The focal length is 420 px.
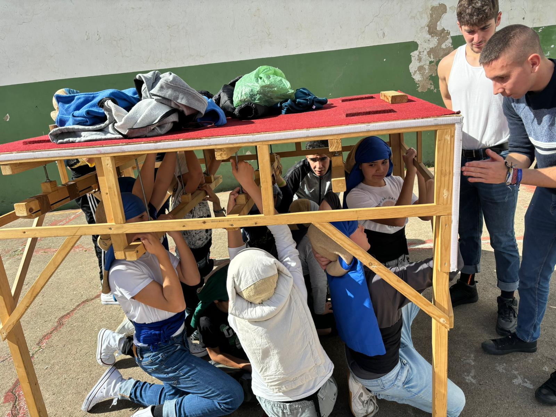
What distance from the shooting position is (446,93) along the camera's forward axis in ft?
11.0

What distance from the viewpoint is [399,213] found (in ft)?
6.30

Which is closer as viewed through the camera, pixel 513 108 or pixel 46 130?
pixel 513 108

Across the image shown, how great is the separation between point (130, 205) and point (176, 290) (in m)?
0.52

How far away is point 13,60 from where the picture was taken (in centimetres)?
633

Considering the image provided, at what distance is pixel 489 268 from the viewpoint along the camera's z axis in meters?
3.84

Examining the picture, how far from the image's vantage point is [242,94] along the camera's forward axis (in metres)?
2.55

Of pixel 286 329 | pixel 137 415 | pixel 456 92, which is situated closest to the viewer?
pixel 286 329

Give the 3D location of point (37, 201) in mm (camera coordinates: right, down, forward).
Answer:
(-1256, -39, 2209)

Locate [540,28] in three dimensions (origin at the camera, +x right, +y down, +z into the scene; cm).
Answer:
(381, -261, 615)

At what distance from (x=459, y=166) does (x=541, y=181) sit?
72cm

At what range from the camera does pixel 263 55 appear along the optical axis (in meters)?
6.28

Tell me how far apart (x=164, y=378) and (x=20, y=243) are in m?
4.44

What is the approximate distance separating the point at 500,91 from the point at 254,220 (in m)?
1.46

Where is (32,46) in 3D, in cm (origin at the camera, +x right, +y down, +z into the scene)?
(-362, -239, 625)

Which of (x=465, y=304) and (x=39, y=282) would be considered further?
(x=465, y=304)

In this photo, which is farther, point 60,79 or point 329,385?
point 60,79

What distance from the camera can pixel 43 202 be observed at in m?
2.27

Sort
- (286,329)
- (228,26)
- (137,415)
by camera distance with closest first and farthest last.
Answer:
(286,329)
(137,415)
(228,26)

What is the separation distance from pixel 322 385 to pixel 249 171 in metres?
1.18

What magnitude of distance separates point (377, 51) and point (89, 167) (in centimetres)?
459

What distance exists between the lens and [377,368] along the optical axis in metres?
2.23

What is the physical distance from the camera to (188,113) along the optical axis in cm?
212
